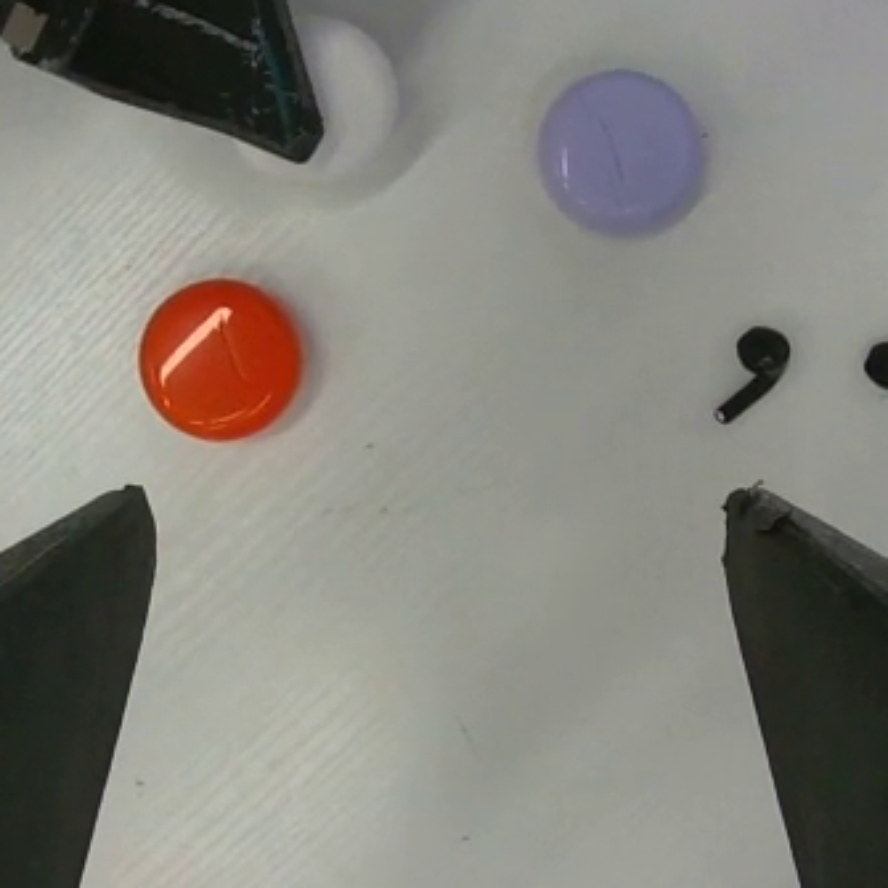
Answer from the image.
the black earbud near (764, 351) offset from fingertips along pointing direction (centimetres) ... 13.0
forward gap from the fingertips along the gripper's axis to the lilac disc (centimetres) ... 17.0
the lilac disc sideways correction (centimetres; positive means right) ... +5.2
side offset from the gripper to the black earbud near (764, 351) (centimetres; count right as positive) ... +10.0
